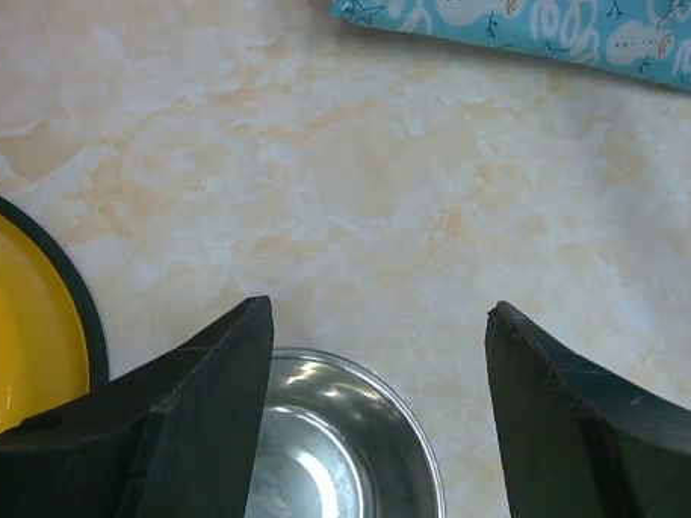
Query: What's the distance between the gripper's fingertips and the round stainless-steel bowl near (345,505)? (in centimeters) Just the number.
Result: 17.3
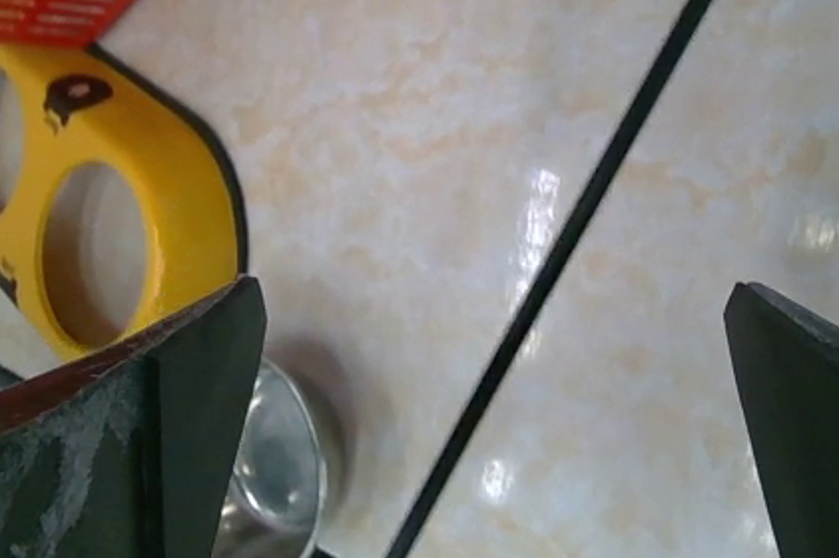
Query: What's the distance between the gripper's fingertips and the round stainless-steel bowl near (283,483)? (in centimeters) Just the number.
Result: 39.3
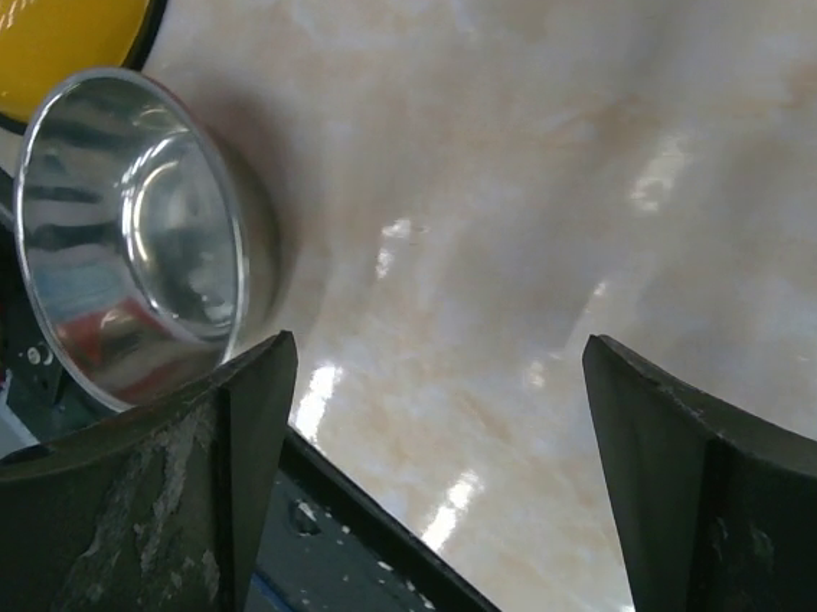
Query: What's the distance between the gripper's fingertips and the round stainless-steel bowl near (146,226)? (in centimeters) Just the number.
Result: 19.8
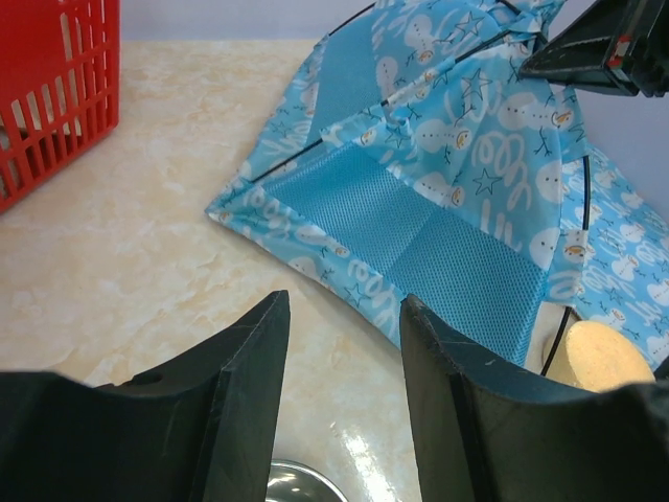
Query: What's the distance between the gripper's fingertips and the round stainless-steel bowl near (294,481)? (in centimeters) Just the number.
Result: 20.6
